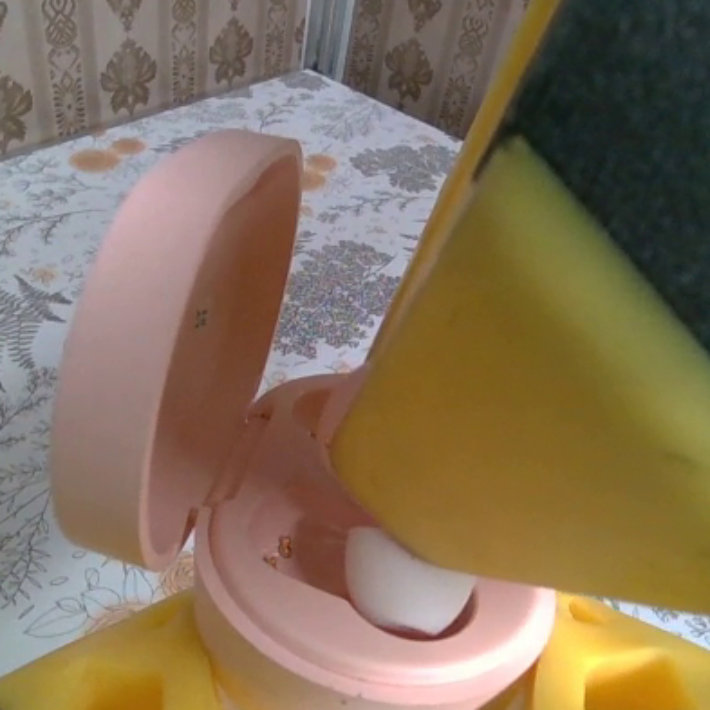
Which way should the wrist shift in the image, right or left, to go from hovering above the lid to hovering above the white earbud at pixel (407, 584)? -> right
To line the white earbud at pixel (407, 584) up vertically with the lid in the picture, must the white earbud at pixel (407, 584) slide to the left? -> yes
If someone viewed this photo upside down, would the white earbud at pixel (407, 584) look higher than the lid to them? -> yes
